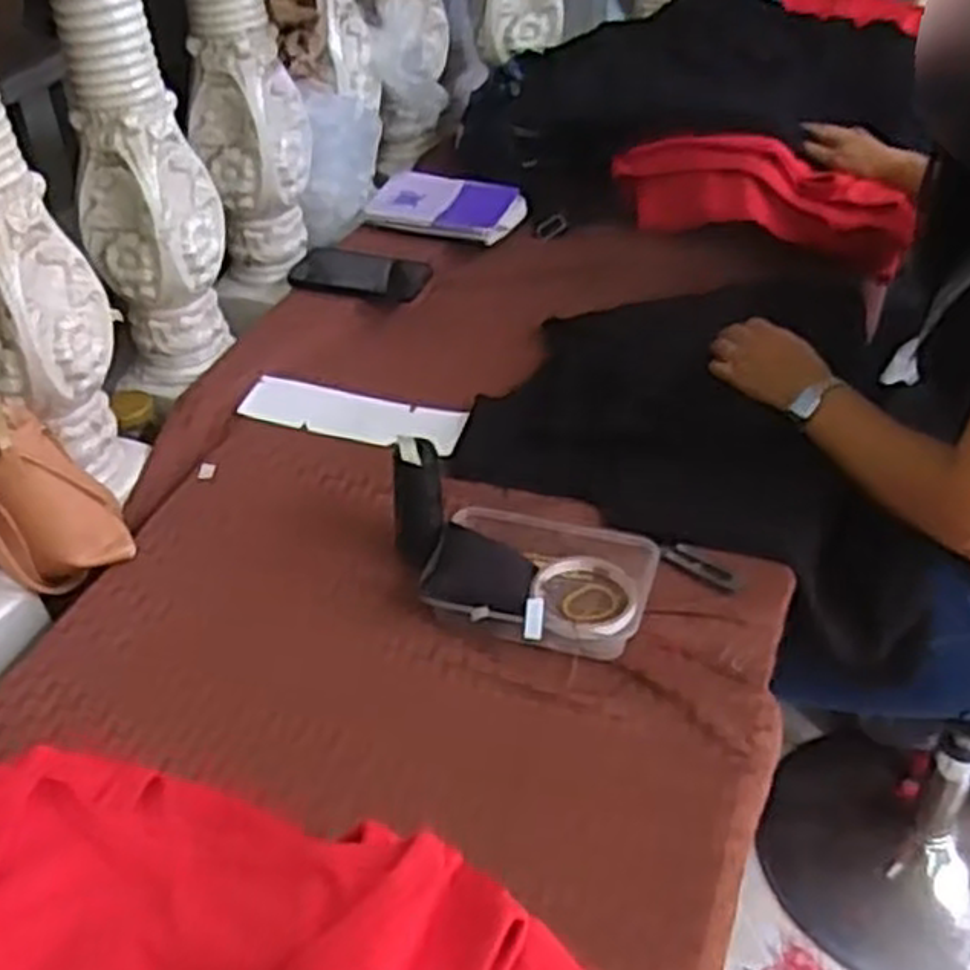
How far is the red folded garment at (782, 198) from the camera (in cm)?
125.9
